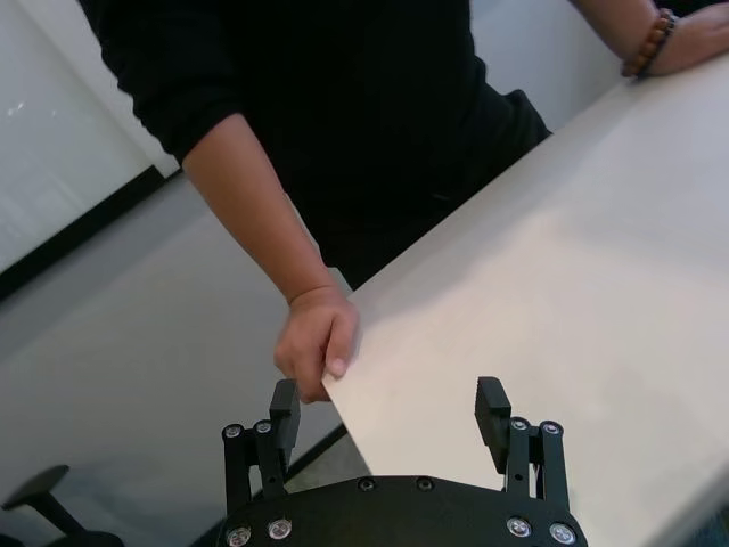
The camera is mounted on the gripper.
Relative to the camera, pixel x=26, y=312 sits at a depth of forty-five inches.
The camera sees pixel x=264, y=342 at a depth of fifty-five inches.
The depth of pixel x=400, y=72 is twenty inches.
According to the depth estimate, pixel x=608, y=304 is eleven inches from the camera.
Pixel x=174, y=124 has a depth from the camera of sixteen inches.
